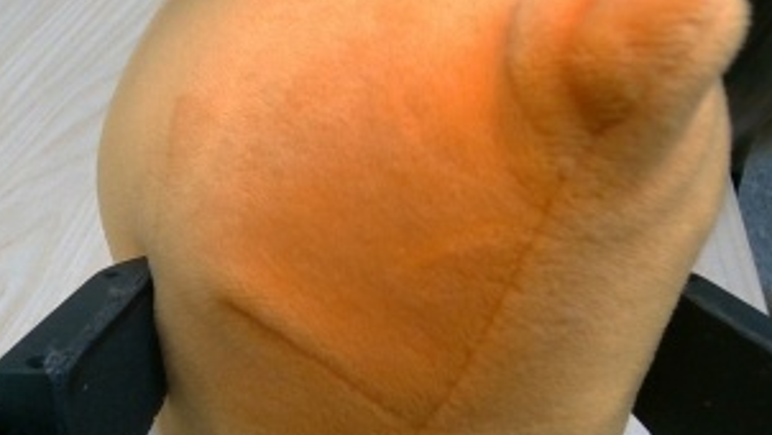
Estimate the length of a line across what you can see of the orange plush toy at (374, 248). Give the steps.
Real size ≈ 8.6 cm
Edges: (111, 248), (699, 248)
Size in the image = 699 − 111 = 588 px
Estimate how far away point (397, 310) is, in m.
0.06
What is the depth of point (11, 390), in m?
0.06
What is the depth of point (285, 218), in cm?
6.4
